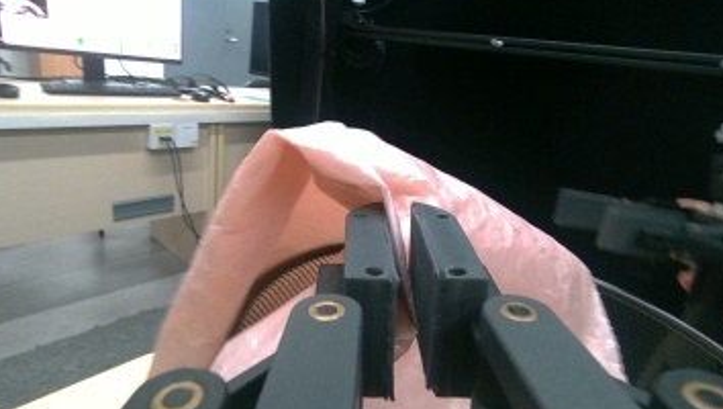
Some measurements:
Prompt: How far away does point 719,240 sit from the point where this was shot, in cm?
Response: 25.1

Prompt: The bag @ 297,176 or point 143,119: which one is farther away from the camera?
Response: point 143,119

Prompt: quick q: point 636,135 farther from cam than point 197,152? True or false?
Response: false

Prompt: whats closer to the camera point 141,322 or point 648,258
Response: point 648,258

Prompt: Is it more than 20 centimeters from the camera to point 446,236? True or false?
Response: false

